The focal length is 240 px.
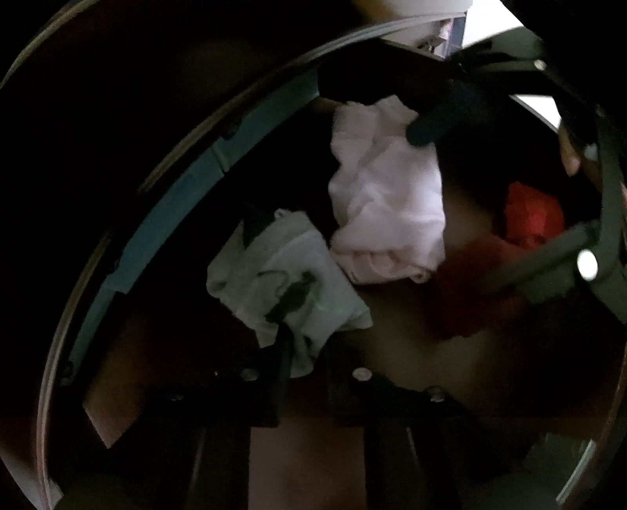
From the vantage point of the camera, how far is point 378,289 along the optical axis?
0.587 ft
